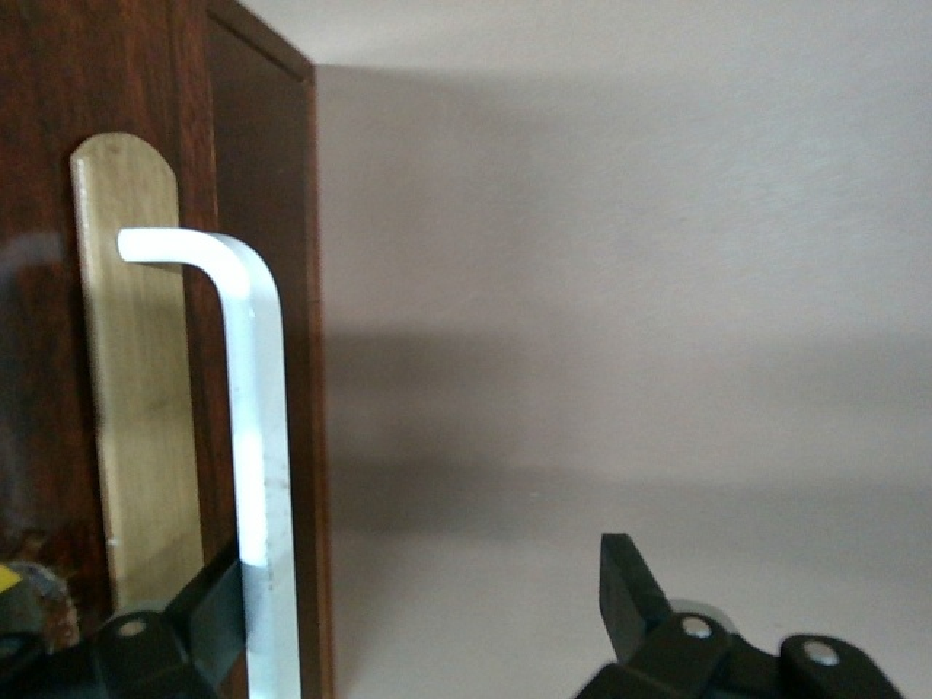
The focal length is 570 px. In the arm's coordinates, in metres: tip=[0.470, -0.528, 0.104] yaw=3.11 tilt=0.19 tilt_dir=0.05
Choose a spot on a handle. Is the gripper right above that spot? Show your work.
Handle: pixel (243, 283)
Spot straight below the gripper: (493, 458)
Offset right in the image ≈ -0.031 m
Offset up in the image ≈ 0.083 m
Image right, in the arm's axes = (cos(yaw), sin(yaw)) = (cos(3.11), sin(3.11)) = (-1.000, 0.032)
Image up, in the arm's axes = (-sin(yaw), cos(yaw)) = (-0.032, -1.000)
Move = offset right × image right + offset up × image up = -0.031 × (-1.000, 0.032) + 0.083 × (-0.032, -1.000) = (0.028, -0.084) m
New position = tip + move = (0.470, -0.528) + (0.028, -0.084) = (0.498, -0.612) m
Distance to move = √(0.028² + (-0.084)²) = 0.089 m
Lined up (within 0.02 m)? 0.089 ≥ 0.02, so no
